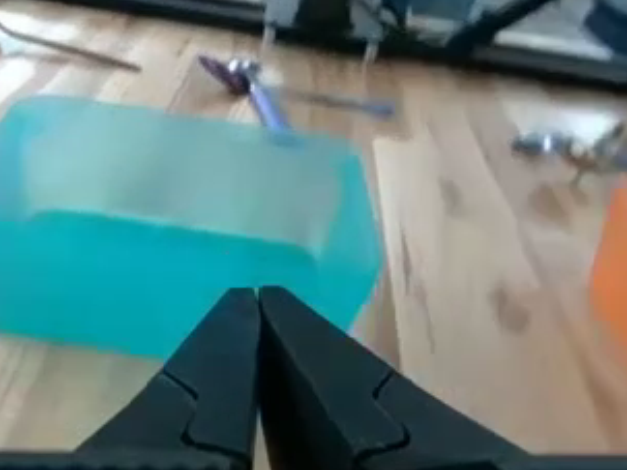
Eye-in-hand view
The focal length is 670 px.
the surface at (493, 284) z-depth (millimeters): 406
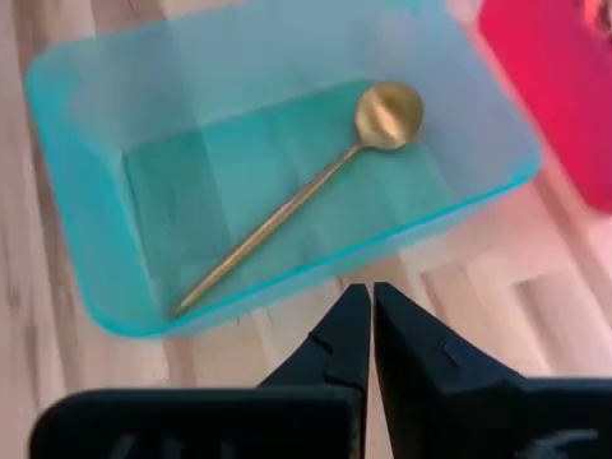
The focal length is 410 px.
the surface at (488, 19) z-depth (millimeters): 270
